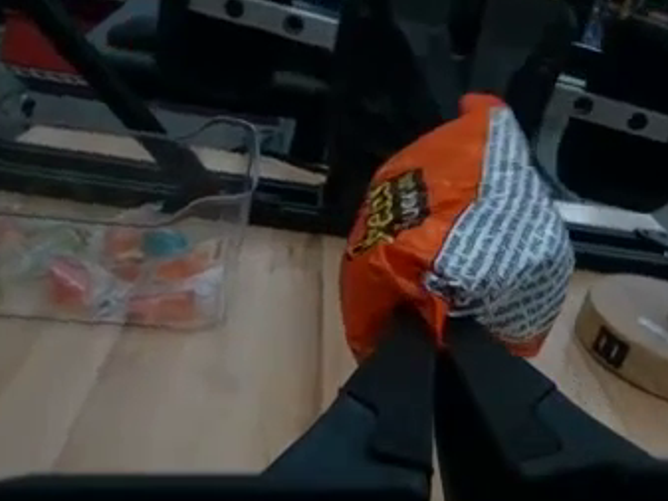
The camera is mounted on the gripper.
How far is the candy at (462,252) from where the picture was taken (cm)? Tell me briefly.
Relative to the camera, the candy at (462,252) sits at a depth of 10.4 cm.
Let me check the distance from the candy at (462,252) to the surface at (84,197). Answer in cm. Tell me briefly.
The estimated distance from the surface at (84,197) to the candy at (462,252) is 54.5 cm.
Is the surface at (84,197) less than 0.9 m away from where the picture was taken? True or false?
True.
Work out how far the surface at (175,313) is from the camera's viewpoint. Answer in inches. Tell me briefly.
In this image, the depth of the surface at (175,313) is roughly 17.8 in.
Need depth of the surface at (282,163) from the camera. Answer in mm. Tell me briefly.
Looking through the camera, the surface at (282,163) is about 745 mm away.
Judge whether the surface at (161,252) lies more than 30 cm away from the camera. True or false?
True.
